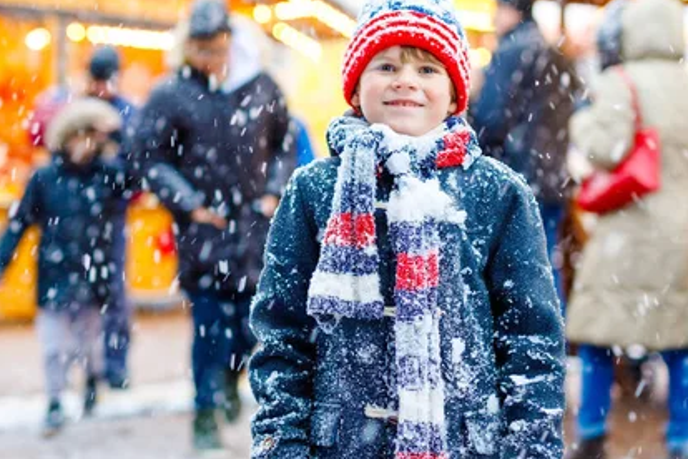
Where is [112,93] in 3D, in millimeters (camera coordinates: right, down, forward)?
(-1492, -872, 7874)

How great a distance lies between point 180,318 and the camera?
12525 mm

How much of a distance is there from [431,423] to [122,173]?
5107 millimetres

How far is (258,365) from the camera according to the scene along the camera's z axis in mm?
2461

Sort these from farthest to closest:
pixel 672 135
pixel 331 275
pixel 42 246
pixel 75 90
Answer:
pixel 75 90, pixel 42 246, pixel 672 135, pixel 331 275

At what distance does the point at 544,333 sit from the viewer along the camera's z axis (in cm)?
242

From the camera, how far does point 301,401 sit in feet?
7.87

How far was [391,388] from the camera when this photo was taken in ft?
7.74

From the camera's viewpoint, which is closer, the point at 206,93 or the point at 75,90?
the point at 206,93

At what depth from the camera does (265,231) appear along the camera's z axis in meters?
6.12

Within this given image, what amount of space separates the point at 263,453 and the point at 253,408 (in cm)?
524

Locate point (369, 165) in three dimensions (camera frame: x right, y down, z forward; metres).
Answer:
(0.05, -0.12, 2.34)

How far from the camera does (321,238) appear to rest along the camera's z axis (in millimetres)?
2471

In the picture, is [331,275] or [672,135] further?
[672,135]

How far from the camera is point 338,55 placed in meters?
16.5

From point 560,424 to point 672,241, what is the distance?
10.8 feet

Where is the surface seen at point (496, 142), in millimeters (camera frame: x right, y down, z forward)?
(785, -451, 6399)

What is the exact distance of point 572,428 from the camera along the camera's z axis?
6840mm

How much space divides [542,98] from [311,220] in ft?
13.7

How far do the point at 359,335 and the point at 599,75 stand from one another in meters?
3.68

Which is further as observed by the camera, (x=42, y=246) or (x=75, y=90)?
(x=75, y=90)

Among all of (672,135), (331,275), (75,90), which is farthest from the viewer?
(75,90)

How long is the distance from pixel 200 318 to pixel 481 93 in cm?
187
